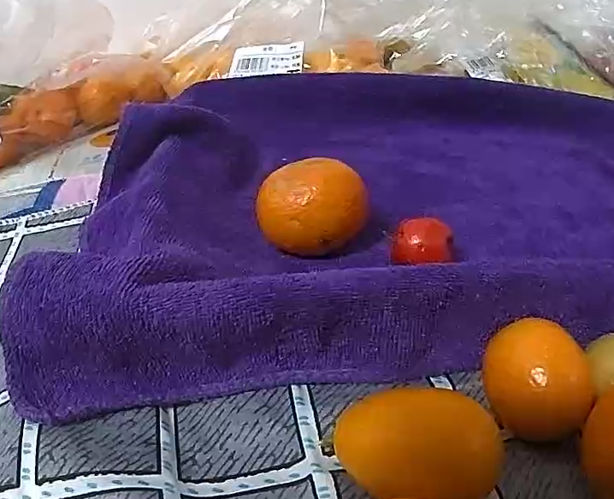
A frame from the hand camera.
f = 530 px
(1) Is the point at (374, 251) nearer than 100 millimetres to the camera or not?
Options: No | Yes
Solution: No
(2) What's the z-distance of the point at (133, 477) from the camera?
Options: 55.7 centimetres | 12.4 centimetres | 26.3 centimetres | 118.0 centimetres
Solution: 12.4 centimetres
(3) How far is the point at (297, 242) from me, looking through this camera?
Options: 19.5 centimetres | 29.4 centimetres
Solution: 19.5 centimetres
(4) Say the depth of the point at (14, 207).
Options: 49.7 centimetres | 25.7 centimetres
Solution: 25.7 centimetres
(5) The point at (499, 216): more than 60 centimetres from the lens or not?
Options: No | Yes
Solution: No
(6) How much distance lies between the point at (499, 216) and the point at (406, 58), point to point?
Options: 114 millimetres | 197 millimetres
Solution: 197 millimetres
